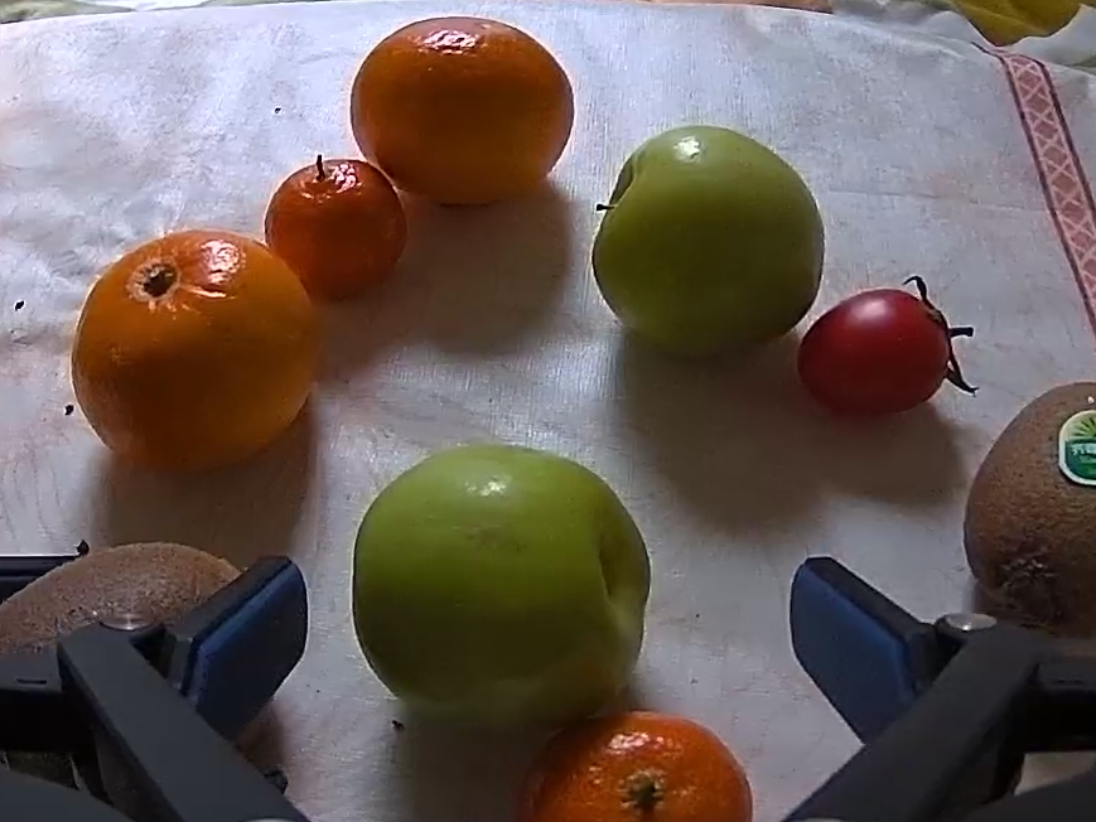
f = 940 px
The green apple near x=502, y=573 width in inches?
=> 2.0 inches
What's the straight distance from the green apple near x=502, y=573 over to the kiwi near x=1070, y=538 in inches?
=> 4.3 inches
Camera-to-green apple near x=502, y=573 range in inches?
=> 5.8 inches
